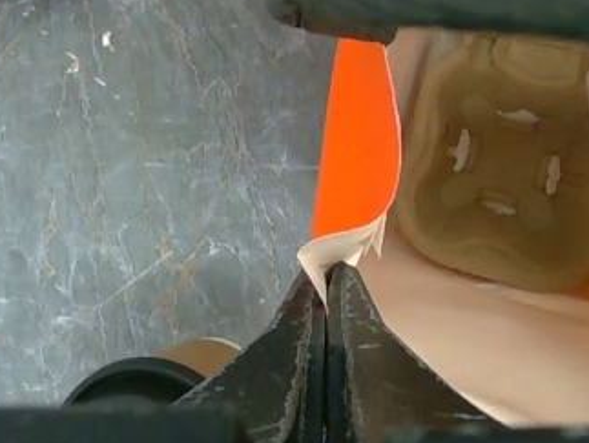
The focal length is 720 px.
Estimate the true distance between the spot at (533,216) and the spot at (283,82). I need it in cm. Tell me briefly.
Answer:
Somewhere around 14.6 cm.
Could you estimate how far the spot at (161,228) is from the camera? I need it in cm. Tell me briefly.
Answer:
Roughly 40.2 cm.
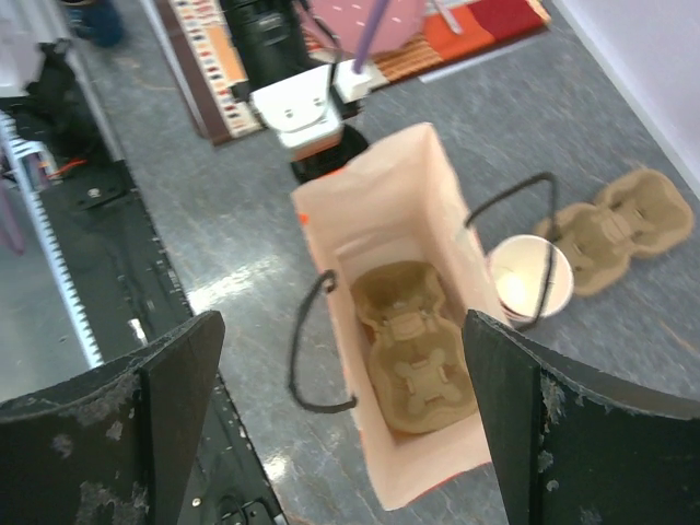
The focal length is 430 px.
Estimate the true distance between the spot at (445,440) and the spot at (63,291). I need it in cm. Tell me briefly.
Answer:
Somewhere around 47.4 cm.
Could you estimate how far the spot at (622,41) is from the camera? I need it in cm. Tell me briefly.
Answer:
Roughly 64.7 cm.
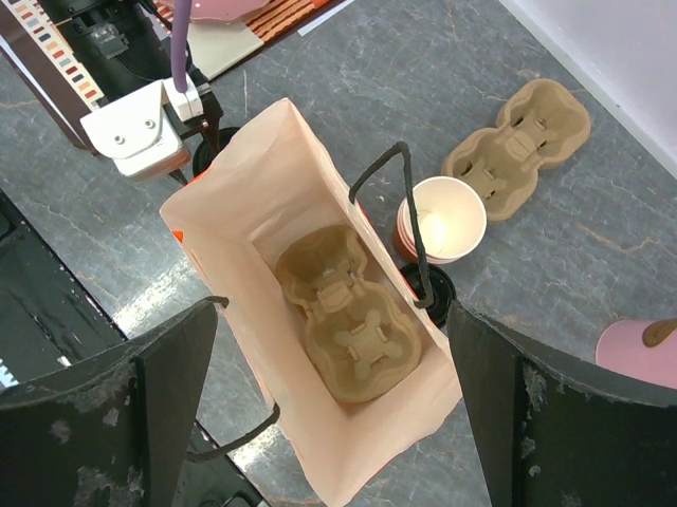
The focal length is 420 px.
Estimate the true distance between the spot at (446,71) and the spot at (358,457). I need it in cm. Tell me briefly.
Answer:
Somewhere around 52.7 cm.
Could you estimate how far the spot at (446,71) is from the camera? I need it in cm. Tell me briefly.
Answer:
Roughly 58.8 cm.
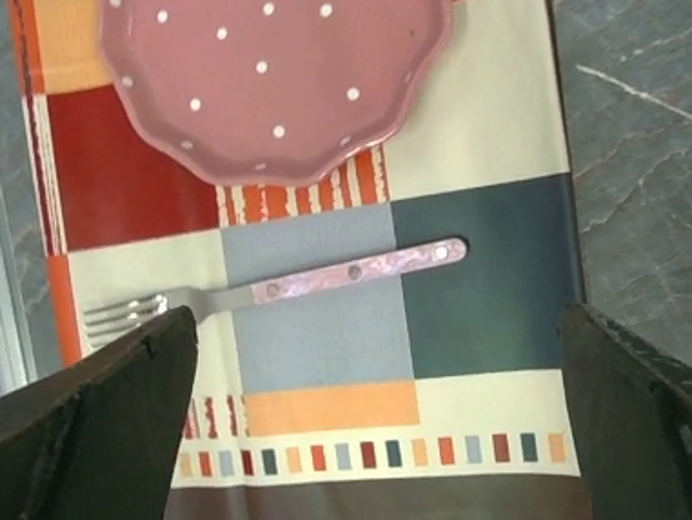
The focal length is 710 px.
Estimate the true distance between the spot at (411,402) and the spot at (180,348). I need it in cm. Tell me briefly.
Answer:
Somewhere around 24.3 cm.
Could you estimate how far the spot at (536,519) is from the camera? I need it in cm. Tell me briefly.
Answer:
Roughly 35.0 cm.
